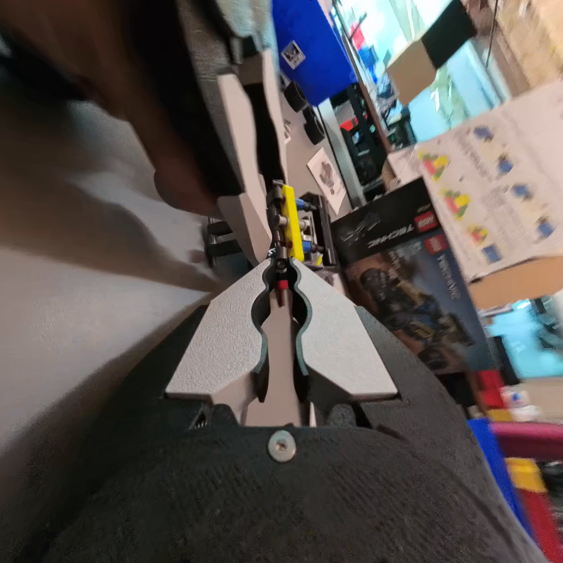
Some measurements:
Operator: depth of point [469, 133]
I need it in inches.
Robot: Close to 17.9 inches.
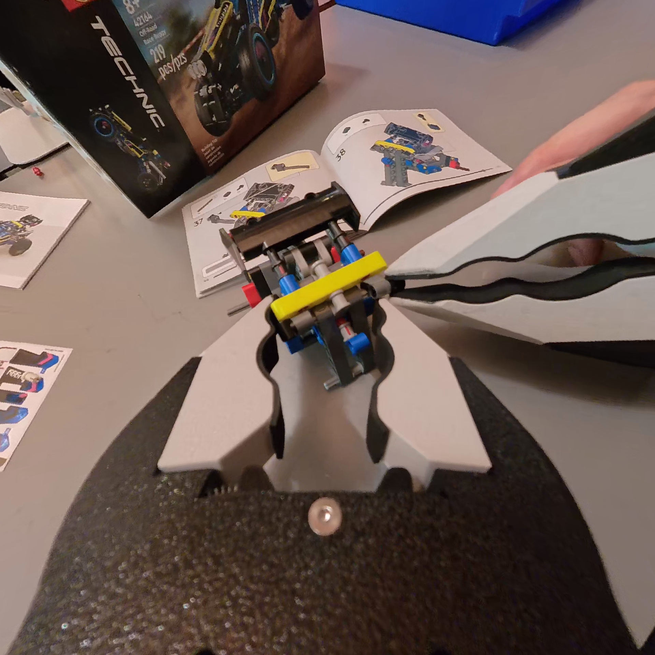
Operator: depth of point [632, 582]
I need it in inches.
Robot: Close to 4.4 inches.
